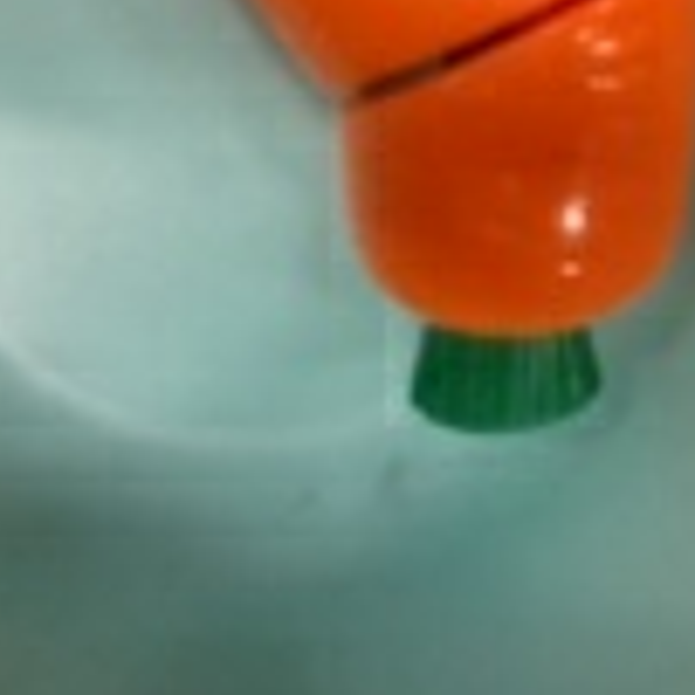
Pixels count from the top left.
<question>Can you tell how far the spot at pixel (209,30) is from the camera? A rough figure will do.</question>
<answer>That's 114 mm.</answer>
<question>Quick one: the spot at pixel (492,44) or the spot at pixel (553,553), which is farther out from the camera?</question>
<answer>My answer is the spot at pixel (553,553).</answer>
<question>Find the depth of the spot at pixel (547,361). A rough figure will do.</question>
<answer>Roughly 106 mm.</answer>
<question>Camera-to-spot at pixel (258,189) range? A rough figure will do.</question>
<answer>About 121 mm from the camera.</answer>
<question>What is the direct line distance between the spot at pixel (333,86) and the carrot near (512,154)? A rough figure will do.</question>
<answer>Somewhere around 19 mm.</answer>
